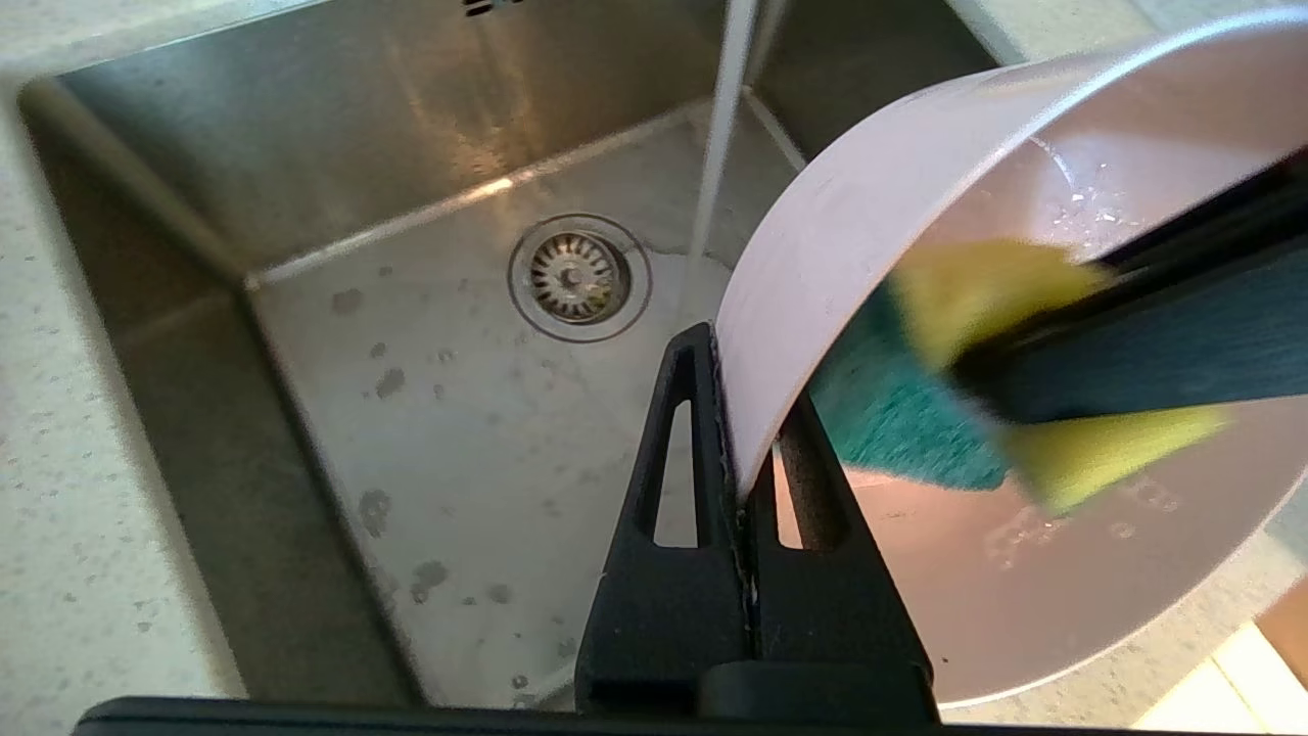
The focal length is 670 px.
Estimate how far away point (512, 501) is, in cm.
49.8
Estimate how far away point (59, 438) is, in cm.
25.0
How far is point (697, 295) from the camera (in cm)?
57.4
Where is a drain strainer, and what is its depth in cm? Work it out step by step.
Position in the image: (578, 264)
Edge pixels: (509, 278), (649, 278)
Apparent size = 649 - 509 = 140 px
Actual size ≈ 11.7 cm
Depth = focal length × actual size / apparent size = 670 × 11.7 / 140 = 56.0 cm
